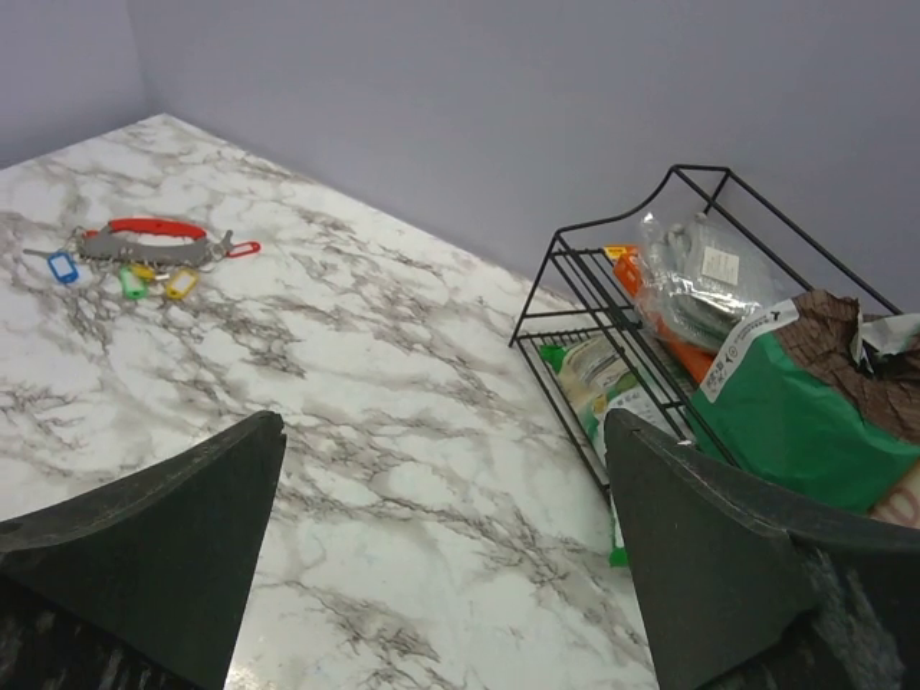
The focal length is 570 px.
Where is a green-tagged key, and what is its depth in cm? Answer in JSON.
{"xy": [132, 286], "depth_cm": 64.5}
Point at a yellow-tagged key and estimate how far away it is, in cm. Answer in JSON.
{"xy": [183, 279], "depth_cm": 67.1}
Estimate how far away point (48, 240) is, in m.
0.674
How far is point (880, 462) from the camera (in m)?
0.340
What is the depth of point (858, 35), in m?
0.500
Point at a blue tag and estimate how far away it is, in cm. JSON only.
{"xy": [62, 266], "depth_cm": 64.7}
